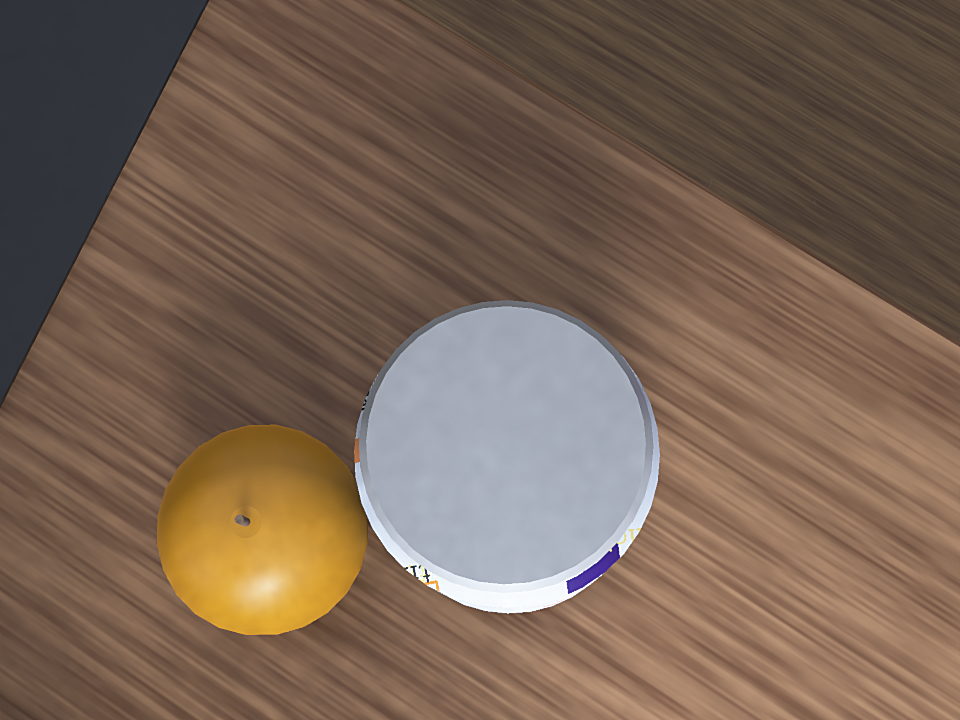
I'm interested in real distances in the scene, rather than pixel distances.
Judging from the image, how far is point (947, 521) from point (187, 535)?
about 23.3 cm
Which has the larger distance to the camera, point (621, 475) or point (720, 459)?
point (720, 459)
Between point (14, 253) and the jar @ (506, 455), which is further from where the shot was taken?
point (14, 253)
